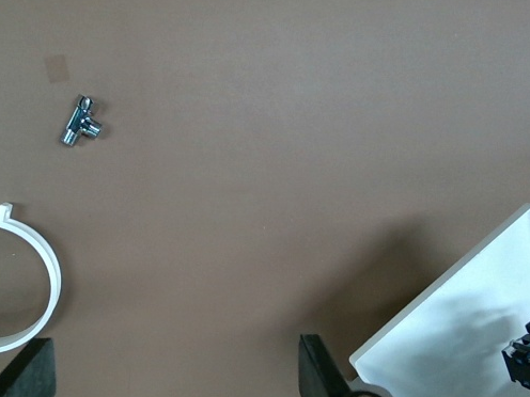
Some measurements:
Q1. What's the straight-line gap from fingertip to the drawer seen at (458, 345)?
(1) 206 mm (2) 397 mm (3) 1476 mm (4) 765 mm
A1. (2)

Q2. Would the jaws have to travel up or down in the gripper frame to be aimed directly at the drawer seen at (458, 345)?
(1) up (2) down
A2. (2)

